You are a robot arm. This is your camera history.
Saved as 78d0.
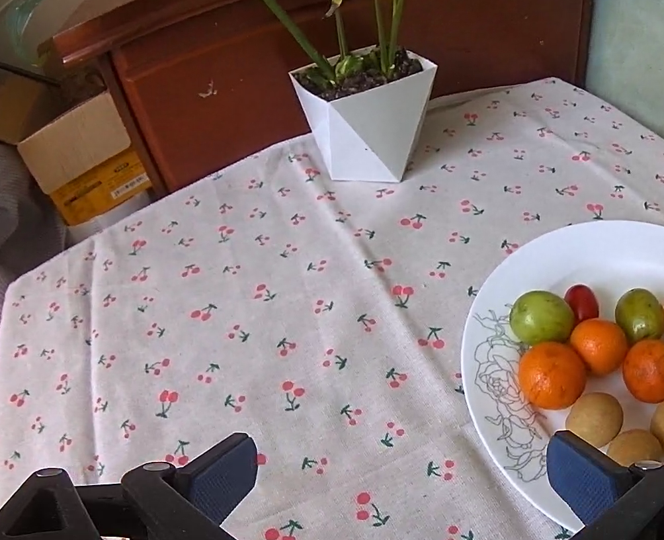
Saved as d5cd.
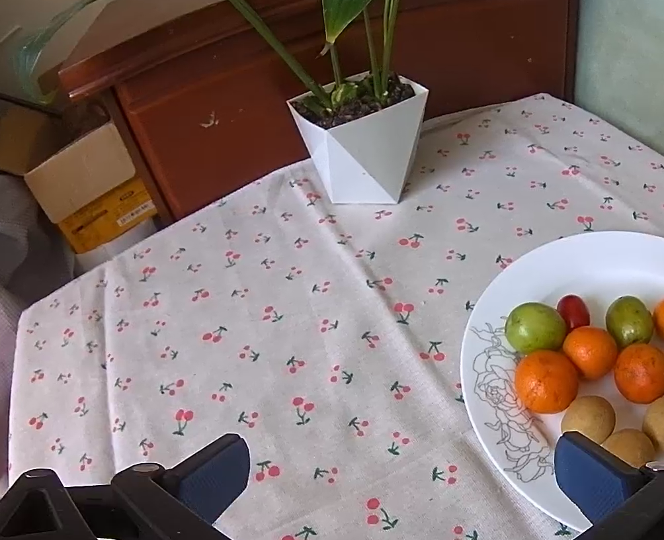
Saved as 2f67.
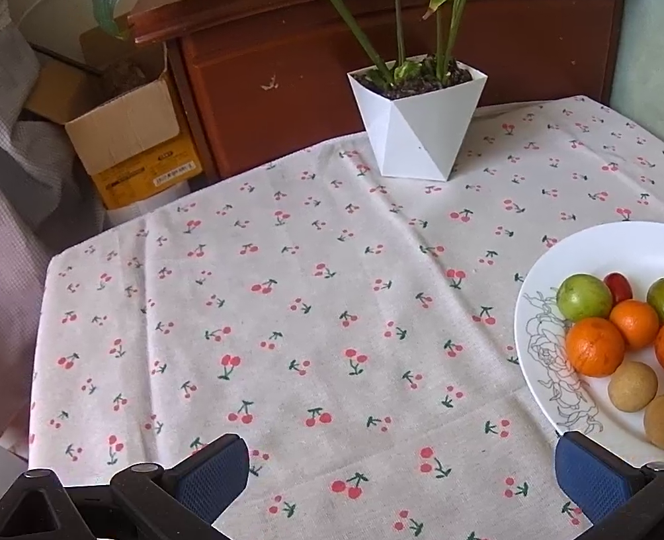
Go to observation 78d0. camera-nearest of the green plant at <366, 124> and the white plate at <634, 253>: The white plate.
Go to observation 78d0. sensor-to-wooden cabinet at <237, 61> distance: 36.0 cm.
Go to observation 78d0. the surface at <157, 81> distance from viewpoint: 34.8 cm.
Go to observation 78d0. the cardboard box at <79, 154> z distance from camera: 47.5 cm.
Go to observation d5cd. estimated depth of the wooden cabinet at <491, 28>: 41.2 cm.
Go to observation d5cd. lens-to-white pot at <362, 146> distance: 34.4 cm.
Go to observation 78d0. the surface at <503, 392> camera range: 22.1 cm.
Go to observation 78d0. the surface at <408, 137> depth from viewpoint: 34.9 cm.
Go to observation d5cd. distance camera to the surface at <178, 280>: 38.0 cm.
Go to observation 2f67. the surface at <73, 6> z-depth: 61.5 cm.
